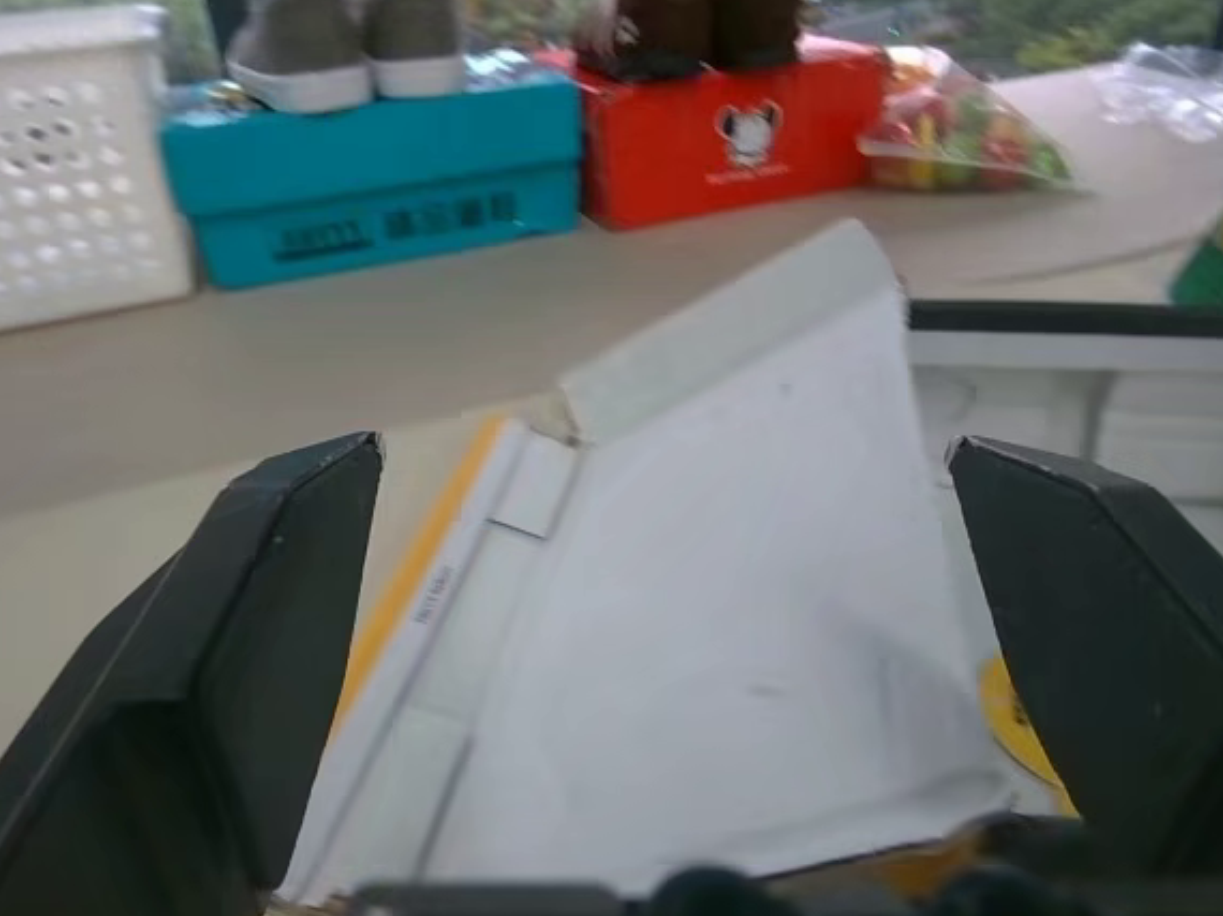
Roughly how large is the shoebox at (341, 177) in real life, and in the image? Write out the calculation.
Actual size ≈ 20.1 cm
Edges: (178, 203), (580, 140)
Size in the image = √((580 − 178)² + (203 − 140)²) = 407 px
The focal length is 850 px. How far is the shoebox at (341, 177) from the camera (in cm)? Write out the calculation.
Depth = focal length × actual size / size in the image = 850 × 20.1 / 407 = 42.0 cm
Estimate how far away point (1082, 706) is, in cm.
7.7
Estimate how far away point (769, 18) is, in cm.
44.9
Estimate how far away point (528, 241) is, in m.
0.487
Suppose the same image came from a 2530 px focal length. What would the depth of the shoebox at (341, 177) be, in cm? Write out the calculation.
Depth = focal length × actual size / size in the image = 2530 × 20.1 / 407 = 124.9 cm
